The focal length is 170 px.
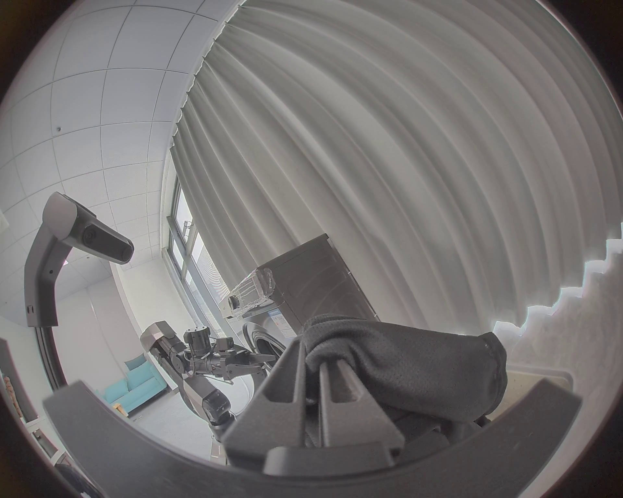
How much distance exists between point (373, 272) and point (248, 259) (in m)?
0.90

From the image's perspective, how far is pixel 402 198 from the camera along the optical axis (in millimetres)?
617

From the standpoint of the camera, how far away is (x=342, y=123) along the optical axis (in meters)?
0.63

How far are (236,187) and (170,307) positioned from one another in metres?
3.88

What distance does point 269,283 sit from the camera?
1.537ft

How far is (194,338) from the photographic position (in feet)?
1.04

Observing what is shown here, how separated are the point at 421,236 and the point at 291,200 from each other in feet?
2.16

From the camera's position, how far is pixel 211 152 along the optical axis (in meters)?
1.14

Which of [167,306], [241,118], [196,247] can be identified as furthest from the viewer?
[167,306]

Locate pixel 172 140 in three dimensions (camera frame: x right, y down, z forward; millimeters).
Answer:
(-1737, -1345, 1486)

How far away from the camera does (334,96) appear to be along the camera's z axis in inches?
21.98

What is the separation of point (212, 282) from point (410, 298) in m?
2.89

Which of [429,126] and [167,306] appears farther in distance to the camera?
[167,306]

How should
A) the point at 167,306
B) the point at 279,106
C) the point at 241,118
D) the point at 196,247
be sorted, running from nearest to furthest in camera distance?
1. the point at 279,106
2. the point at 241,118
3. the point at 196,247
4. the point at 167,306

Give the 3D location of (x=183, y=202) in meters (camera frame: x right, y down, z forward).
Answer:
(-2.047, -0.741, 2.226)

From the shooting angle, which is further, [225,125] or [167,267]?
[167,267]

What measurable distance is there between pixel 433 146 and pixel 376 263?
54.2 centimetres

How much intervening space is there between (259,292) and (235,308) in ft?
0.82

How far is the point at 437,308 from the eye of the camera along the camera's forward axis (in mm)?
632

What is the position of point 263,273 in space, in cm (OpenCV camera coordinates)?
(-13.8, 7.1, 47.4)

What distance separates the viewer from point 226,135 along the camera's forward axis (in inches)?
39.61

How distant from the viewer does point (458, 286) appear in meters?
0.55

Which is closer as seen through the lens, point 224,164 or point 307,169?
point 307,169
